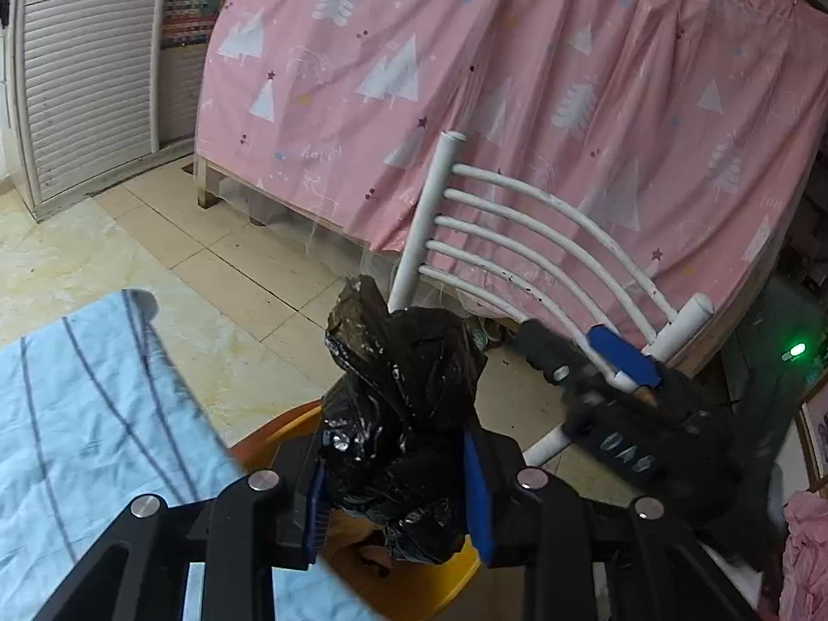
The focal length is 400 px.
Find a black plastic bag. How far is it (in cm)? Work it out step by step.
Location: (400, 408)
Edges: (322, 411), (465, 428)
Apparent size = sqrt((465 - 322)^2 + (428 - 411)^2) = 144 px
Actual size ≈ 3.8 cm
Distance = focal length * actual size / apparent size = 400 * 3.8 / 144 = 10.6 cm
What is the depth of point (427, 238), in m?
0.498
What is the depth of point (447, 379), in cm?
10.3
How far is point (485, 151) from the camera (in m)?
1.119
